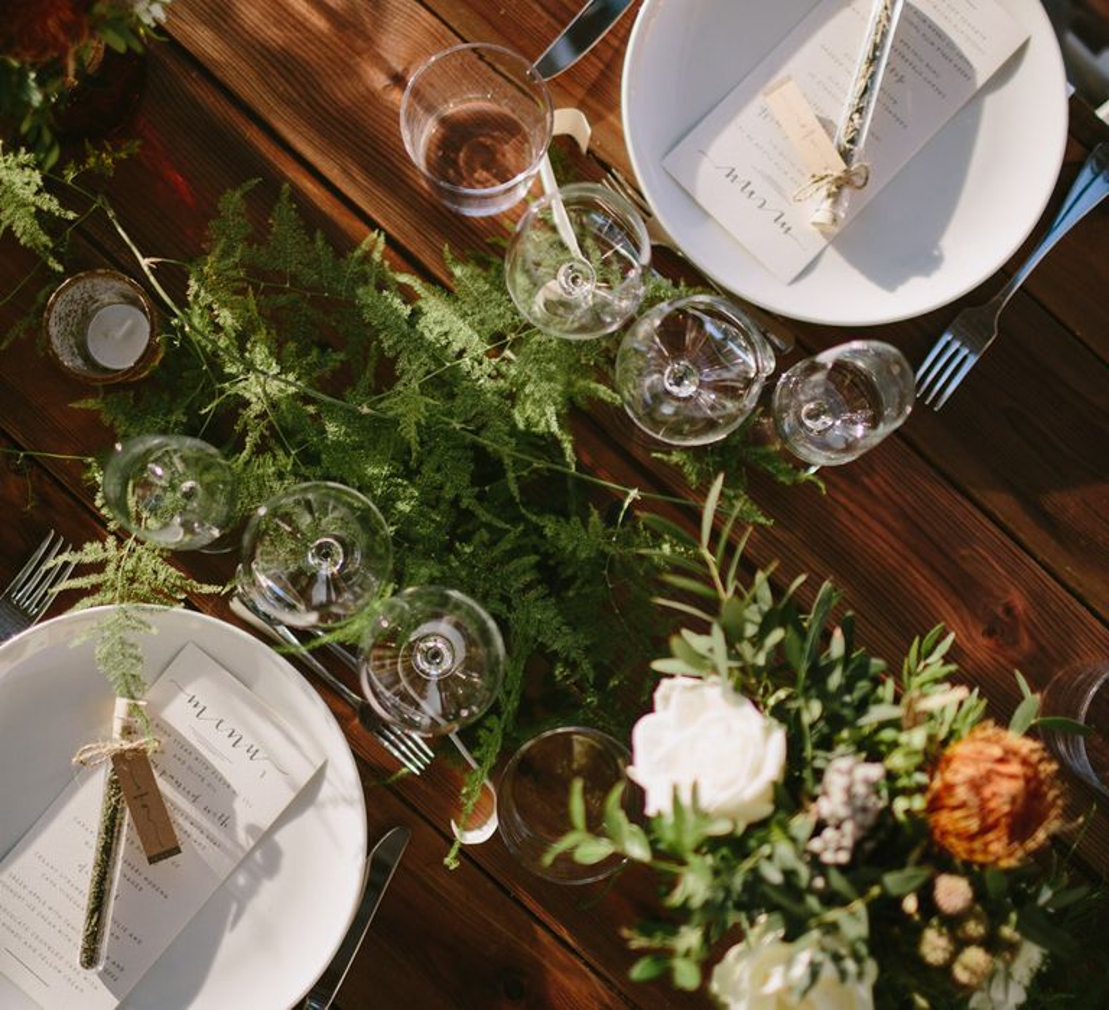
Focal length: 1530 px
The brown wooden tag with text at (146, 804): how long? About 67 millimeters
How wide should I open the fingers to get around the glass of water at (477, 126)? About 93 millimeters
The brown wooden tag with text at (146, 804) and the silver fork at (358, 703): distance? About 138 millimeters
